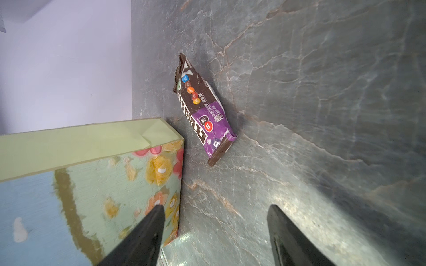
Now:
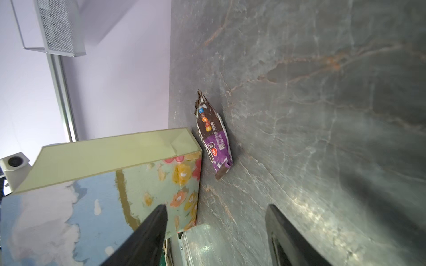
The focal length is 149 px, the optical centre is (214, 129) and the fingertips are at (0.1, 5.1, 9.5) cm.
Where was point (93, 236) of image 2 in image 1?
out of view
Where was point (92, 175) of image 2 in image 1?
[10, 178]
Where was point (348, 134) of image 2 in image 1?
out of view
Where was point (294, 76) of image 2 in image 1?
out of view
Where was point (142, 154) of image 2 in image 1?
[99, 148]
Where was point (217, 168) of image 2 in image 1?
[211, 150]
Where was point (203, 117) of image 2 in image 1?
[189, 87]
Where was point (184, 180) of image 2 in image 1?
[163, 177]
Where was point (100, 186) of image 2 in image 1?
[24, 196]
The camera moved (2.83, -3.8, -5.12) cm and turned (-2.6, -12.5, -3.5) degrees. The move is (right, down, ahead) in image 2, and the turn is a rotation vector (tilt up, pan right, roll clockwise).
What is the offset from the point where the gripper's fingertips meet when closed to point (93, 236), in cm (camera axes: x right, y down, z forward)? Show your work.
In image 1: out of view, so can't triangulate
Depth by eye: about 22.7 cm
Right of the camera: about -18.4 cm
Down from the camera: about 15.2 cm
From the fingertips = (right, down, depth) - fingertips = (-18.4, 15.2, 22.7) - (0.1, 5.1, 9.5) = (-18.5, 10.1, 13.2) cm
Is that point where the fingertips would close? no
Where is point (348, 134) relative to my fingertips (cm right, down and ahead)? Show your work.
In image 1: out of view, so can't triangulate
Depth by eye: about 9.0 cm
Right of the camera = (x - centre x) * depth / focal length = (348 - 214) * 9.0 / 149 = 8.1 cm
Down from the camera = (y - centre y) * depth / focal length = (134 - 129) * 9.0 / 149 = 0.3 cm
From the fingertips = (right, down, depth) - fingertips = (8.1, 0.3, 9.0) - (0.1, 5.1, 9.5) = (8.0, -4.8, -0.5) cm
Is that point where the fingertips would close? no
